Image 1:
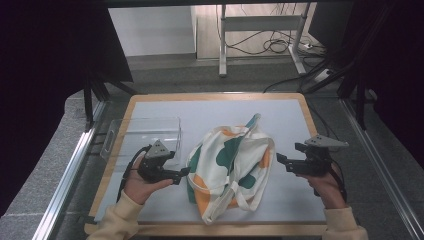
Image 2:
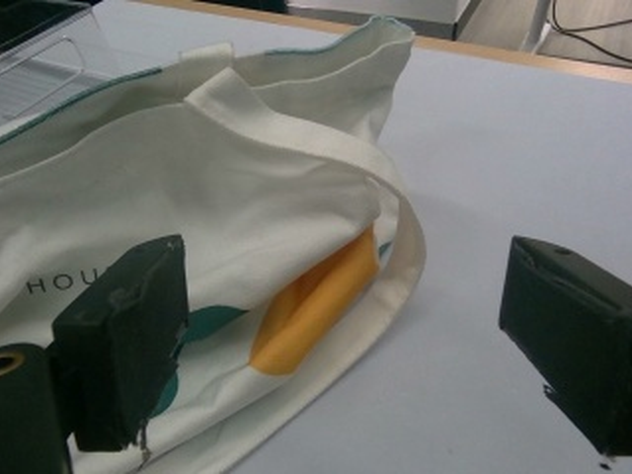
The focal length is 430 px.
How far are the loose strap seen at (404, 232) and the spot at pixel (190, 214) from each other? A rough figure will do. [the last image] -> ~10 cm.
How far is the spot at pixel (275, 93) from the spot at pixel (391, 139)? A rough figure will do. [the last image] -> ~15 cm.
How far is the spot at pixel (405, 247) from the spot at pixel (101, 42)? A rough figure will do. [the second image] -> ~34 cm.
